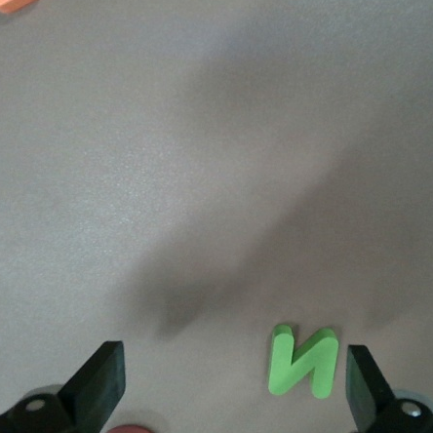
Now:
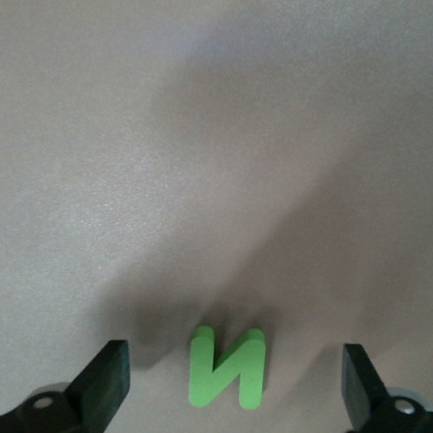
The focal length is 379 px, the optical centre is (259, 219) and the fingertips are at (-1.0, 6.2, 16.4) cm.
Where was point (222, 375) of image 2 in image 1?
[299, 368]
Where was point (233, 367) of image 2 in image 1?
[309, 361]
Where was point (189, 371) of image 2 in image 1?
[270, 363]
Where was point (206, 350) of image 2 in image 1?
[286, 346]
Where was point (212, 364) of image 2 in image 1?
[291, 357]
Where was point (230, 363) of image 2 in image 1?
[307, 357]
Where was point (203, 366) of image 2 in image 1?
[283, 359]
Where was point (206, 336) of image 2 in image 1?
[287, 334]
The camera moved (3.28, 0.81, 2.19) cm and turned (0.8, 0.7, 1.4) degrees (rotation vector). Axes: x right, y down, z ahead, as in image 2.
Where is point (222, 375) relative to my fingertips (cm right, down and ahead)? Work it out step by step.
Match in image 1: (299, 368)
Lens distortion: small
With the camera's turn undone = (299, 368) rotated by (-0.8, -0.7, -1.4) degrees = (298, 373)
Shift in x = 298 - 222 = 76 px
Pixels from centre = 298 - 259 = 39 px
Depth = (focal length × move right - pixels from centre × move ahead) / shift = (379 × 3.28 - 39 × 2.19) / 76 = (1243.12 - 85.41) / 76 = 1157.71 / 76 = 15.2 cm
Right of the camera = (x - centre x) × depth / focal length = (222 - 259) × 15.2 / 379 = -1.5 cm
Down from the camera = (y - centre y) × depth / focal length = (375 - 219) × 15.2 / 379 = 6.3 cm
Offset = (right, down, depth) - fingertips = (-1.5, 6.3, 15.2) - (-1.0, 6.2, 16.4) = (-0.5, 0.1, -1.2) cm
Would the fingertips close on that exact spot? yes
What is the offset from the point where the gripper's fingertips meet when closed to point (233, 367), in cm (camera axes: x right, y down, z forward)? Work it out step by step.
Match in image 1: (309, 361)
Lens distortion: small
With the camera's turn undone = (309, 361) rotated by (-0.8, -0.7, -1.4) degrees = (308, 366)
Shift in x = 308 - 233 = 75 px
Pixels from centre = 308 - 259 = 49 px
Depth = (focal length × move right - pixels from centre × move ahead) / shift = (379 × 3.28 - 49 × 2.19) / 75 = (1243.12 - 107.31) / 75 = 1135.81 / 75 = 15.1 cm
Right of the camera = (x - centre x) × depth / focal length = (233 - 259) × 15.1 / 379 = -1.0 cm
Down from the camera = (y - centre y) × depth / focal length = (367 - 219) × 15.1 / 379 = 5.9 cm
Offset = (right, down, depth) - fingertips = (-1.0, 5.9, 15.1) - (-1.0, 6.2, 16.4) = (0.0, -0.3, -1.3) cm
Would the fingertips close on that exact spot? yes
